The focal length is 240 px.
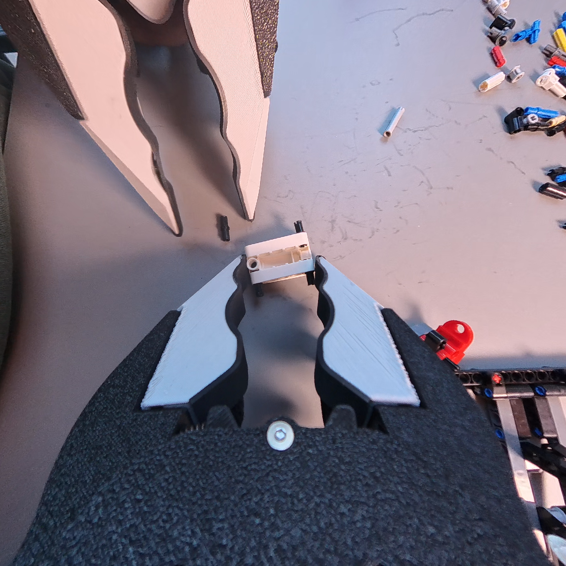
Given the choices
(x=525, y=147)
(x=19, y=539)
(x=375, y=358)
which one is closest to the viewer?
(x=375, y=358)

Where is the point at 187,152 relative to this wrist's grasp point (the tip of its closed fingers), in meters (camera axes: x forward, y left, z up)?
(0.010, 0.065, 0.075)

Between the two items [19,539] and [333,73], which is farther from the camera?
[333,73]

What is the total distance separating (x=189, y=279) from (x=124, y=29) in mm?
112

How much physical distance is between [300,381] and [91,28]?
0.182 metres

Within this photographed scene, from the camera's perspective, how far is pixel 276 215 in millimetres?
160

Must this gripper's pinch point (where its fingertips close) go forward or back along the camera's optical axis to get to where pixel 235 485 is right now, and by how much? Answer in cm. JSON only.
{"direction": "back", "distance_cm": 10.8}

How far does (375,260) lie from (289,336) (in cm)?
7.6

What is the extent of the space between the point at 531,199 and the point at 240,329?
225 millimetres

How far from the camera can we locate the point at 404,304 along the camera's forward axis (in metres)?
0.156

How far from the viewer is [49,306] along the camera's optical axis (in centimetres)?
14.5

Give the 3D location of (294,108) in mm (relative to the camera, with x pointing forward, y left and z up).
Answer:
(172, -8, 126)

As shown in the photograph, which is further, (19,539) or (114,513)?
(19,539)

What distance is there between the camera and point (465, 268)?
0.161 meters

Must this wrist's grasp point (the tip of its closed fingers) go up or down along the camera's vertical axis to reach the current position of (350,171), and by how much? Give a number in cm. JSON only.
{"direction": "up", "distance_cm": 6.4}

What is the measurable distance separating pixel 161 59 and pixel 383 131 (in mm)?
168

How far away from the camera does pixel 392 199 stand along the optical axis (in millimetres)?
166

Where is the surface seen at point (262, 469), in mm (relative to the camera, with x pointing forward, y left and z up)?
(47, 4, -37)

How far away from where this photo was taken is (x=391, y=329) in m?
0.084

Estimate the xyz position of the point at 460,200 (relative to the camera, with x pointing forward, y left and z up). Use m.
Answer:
(0.168, -0.126, 0.058)

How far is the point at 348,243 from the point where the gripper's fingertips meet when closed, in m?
0.046

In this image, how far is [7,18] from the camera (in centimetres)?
8.0

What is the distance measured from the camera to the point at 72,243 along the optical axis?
150 millimetres

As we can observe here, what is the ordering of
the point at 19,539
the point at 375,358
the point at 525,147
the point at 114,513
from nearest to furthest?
the point at 114,513 → the point at 375,358 → the point at 19,539 → the point at 525,147

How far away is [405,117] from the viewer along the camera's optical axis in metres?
0.175

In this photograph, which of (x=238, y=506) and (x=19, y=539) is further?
(x=19, y=539)

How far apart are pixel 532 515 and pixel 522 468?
2.2 centimetres
